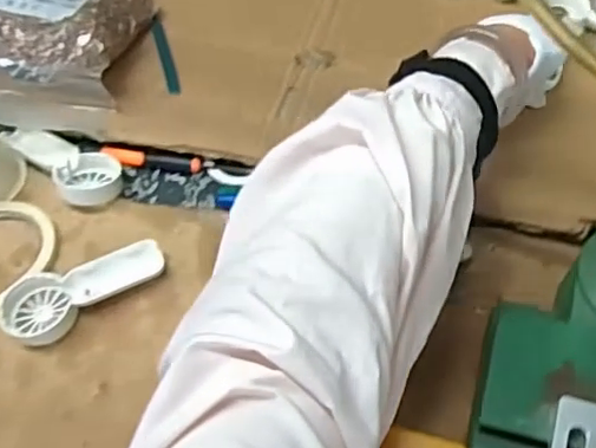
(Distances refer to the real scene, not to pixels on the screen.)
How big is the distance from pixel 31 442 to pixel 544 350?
12.92 inches

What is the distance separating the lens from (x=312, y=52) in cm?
58.8

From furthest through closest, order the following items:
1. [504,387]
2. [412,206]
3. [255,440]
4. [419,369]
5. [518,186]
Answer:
[518,186] > [419,369] > [504,387] > [412,206] > [255,440]

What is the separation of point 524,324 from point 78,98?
1.252ft

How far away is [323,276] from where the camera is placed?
286 millimetres

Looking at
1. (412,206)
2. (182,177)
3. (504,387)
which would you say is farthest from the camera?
(182,177)

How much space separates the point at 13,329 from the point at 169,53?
0.265 m

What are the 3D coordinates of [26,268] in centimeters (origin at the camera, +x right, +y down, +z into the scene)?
(-19.5, 3.3, 50.9)

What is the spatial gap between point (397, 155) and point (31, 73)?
0.355 metres

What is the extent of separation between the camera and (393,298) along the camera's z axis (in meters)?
0.297

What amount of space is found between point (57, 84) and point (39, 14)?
0.061 m

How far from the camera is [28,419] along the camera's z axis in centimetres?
45.5

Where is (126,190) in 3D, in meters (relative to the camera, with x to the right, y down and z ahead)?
(-0.131, -0.025, 0.540)

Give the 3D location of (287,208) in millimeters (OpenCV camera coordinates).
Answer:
(-5, -7, 326)

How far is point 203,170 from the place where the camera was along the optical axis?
0.545m

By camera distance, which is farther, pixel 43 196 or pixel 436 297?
pixel 43 196

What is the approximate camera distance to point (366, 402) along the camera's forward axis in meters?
0.264

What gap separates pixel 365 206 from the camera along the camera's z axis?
305 mm

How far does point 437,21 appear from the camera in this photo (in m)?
0.608

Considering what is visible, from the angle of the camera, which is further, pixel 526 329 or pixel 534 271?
pixel 534 271

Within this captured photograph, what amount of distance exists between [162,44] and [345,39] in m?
0.157

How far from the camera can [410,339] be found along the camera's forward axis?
320 millimetres

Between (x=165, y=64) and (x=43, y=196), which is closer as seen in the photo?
(x=43, y=196)
